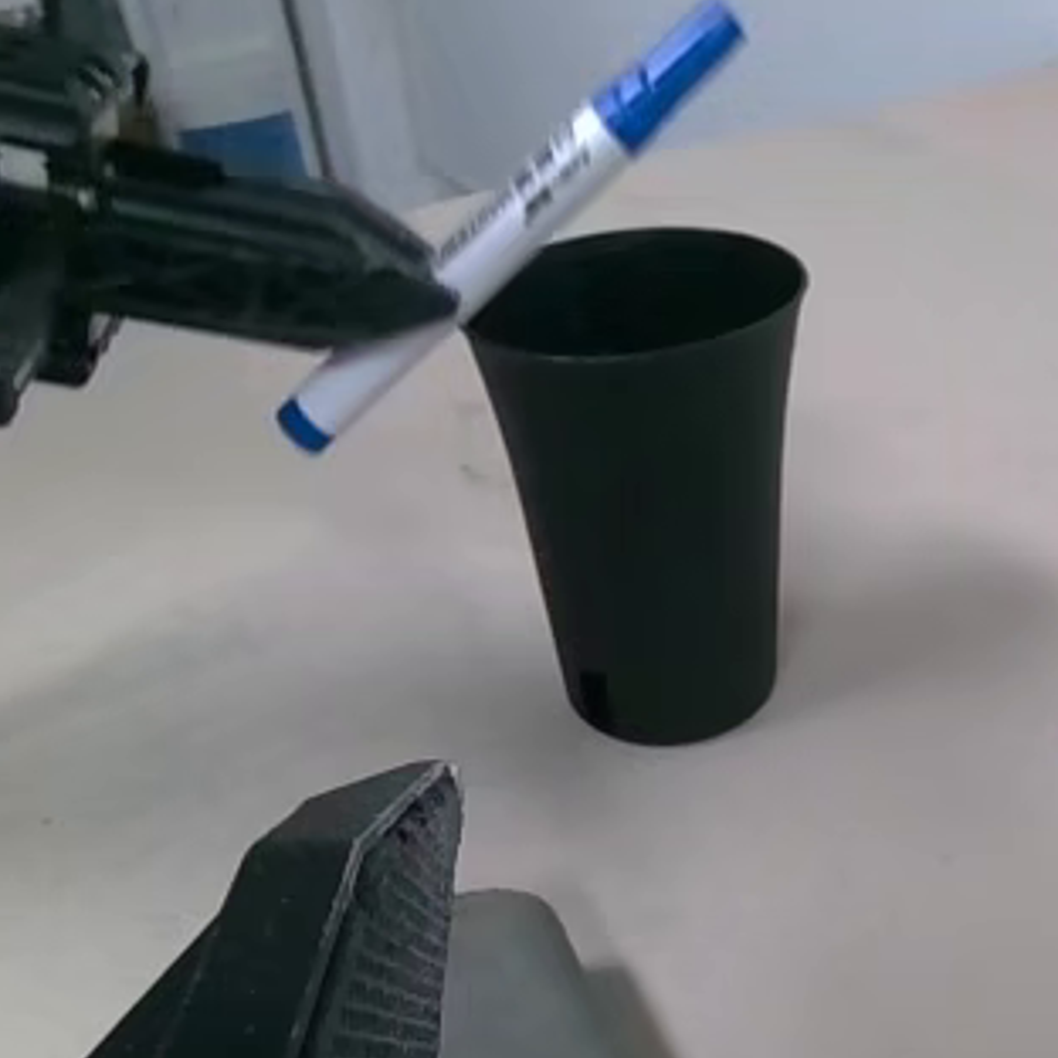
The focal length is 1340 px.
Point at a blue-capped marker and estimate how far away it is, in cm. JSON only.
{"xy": [629, 110], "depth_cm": 26.0}
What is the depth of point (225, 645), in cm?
40.6
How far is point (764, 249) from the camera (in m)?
0.32
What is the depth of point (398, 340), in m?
0.28
